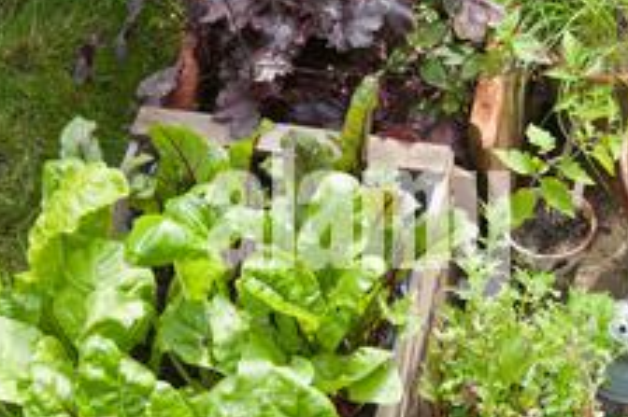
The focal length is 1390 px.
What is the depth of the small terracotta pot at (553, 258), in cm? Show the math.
Endpoints: (517, 263), (596, 216)
True size ≈ 19.4 cm
Apparent size = sqrt((596 - 517)^2 + (263 - 216)^2) = 92 px
Distance = focal length * true size / apparent size = 1390 * 19.4 / 92 = 293.1 cm
